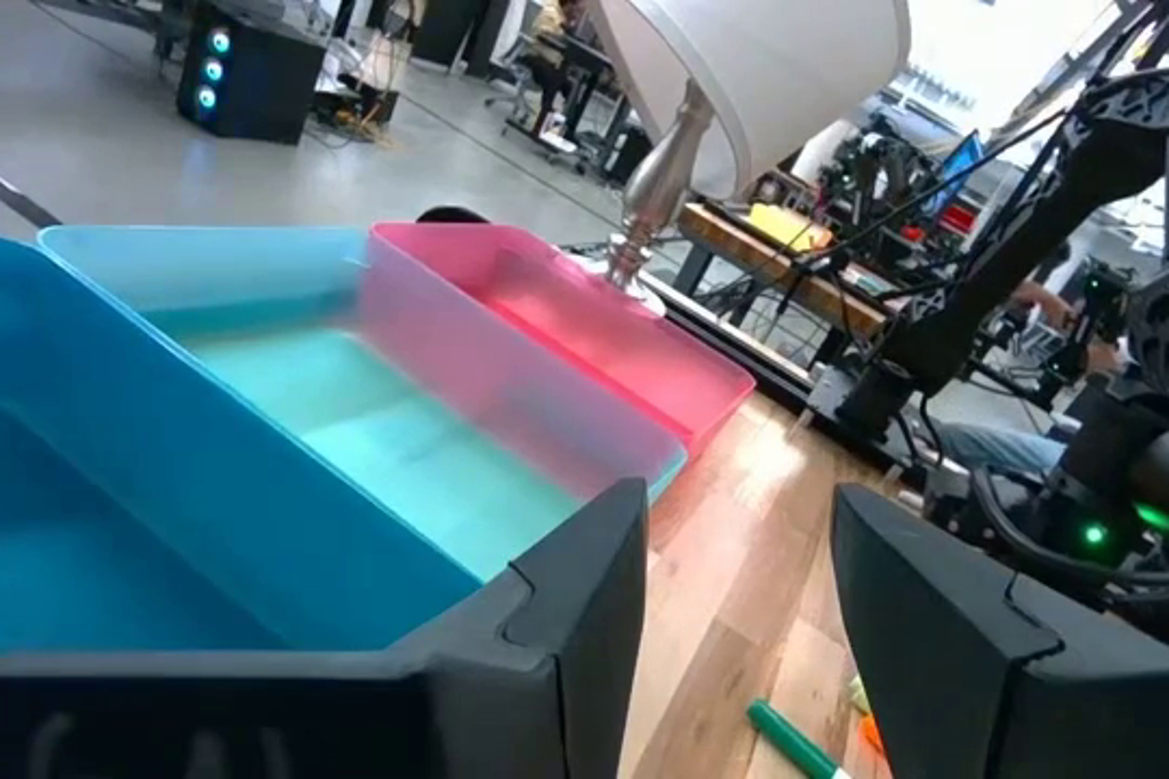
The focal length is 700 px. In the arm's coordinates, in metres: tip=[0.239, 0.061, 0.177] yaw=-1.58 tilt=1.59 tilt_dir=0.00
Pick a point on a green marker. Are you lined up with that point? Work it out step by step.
Green marker: pixel (786, 738)
Where the gripper would land if lowered vertically: below the image
Error right in the image ≈ 0.124 m
Error up in the image ≈ 0.157 m
Image right, in the arm's axes = (cos(yaw), sin(yaw)) = (cos(-1.58), sin(-1.58)) = (-0.009, -1.000)
Image up, in the arm's axes = (-sin(yaw), cos(yaw)) = (1.000, -0.009)
Move = error right * image right + error up * image up = 0.124 * (-0.009, -1.000) + 0.157 * (1.000, -0.009) = (0.156, -0.125) m
New position = tip + move = (0.239, 0.061) + (0.156, -0.125) = (0.395, -0.064) m
Distance to move = sqrt(0.156^2 + (-0.125)^2) = 0.200 m
Lined up (within 0.02 m)? 0.200 >= 0.02, so no
